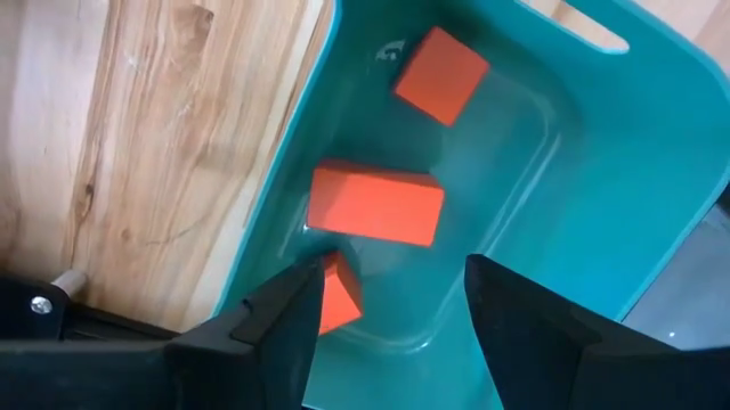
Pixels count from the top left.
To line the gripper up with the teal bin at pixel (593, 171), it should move 9.9 cm right and 1.2 cm up.
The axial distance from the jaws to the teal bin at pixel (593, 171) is 7.6 cm.
